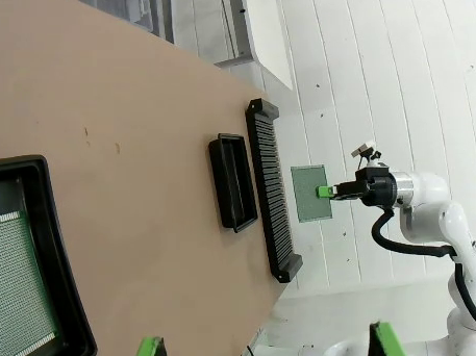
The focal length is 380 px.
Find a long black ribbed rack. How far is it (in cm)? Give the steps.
Location: (285, 262)
Endpoints: (259, 98), (288, 281)
Apparent span = sqrt((288 - 259)^2 + (281 - 98)^2) = 185 px
Physical span ≈ 47.4 cm
Distance = focal length * physical span / apparent span = 380 * 47.4 / 185 = 97.4 cm
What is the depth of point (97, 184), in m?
0.382
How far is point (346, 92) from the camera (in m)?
1.978
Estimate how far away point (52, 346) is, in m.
0.288
